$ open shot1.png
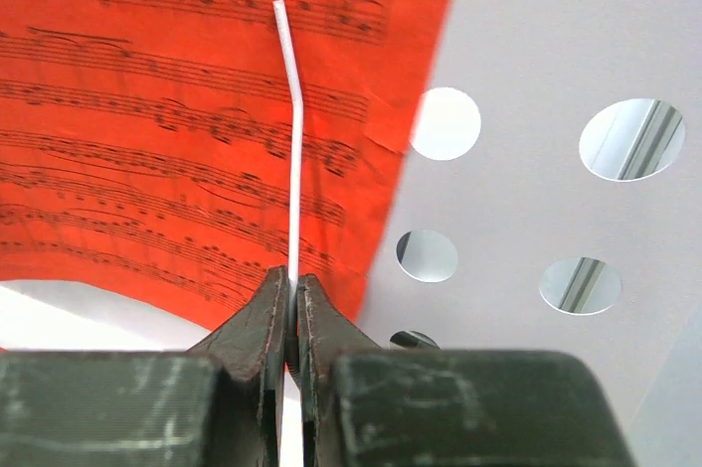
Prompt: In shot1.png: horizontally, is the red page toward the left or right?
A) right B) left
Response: B) left

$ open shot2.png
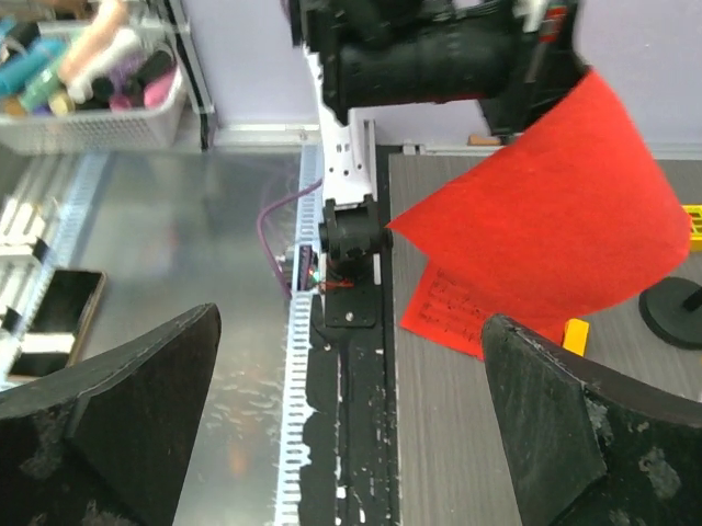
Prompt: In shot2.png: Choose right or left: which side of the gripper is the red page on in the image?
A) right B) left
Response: A) right

